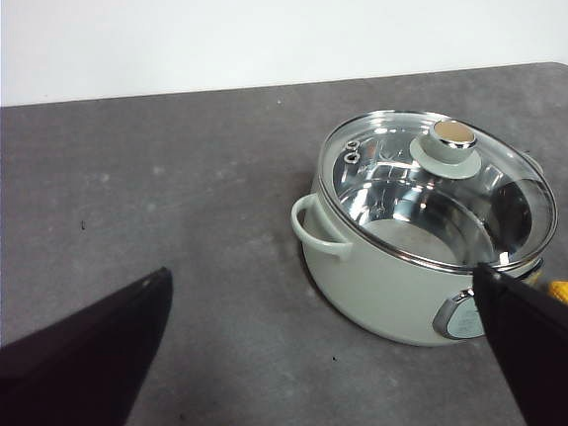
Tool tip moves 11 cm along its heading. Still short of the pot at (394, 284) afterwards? yes
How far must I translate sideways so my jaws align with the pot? 6.2 cm to the right
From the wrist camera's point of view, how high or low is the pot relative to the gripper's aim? 14.3 cm down
